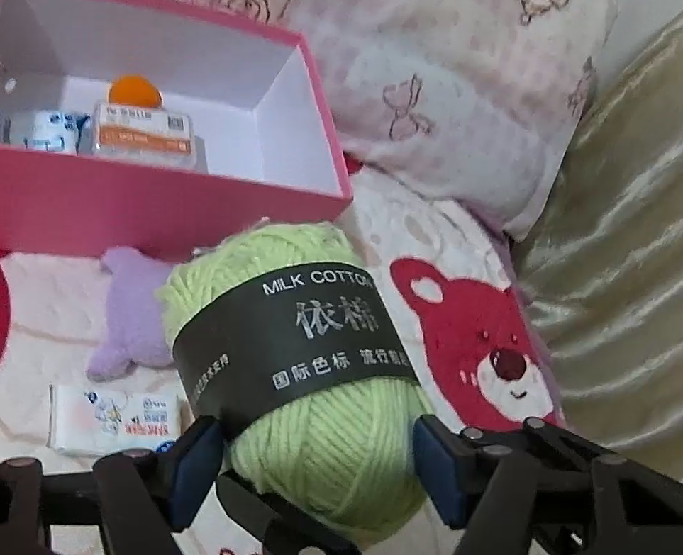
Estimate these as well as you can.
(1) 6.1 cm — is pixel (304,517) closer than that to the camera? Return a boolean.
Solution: false
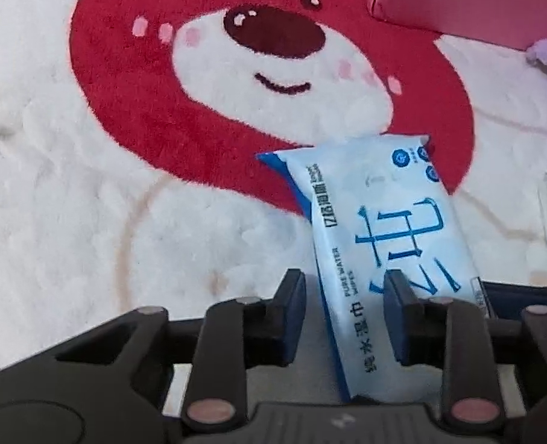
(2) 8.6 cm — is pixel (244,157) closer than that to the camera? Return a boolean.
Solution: false
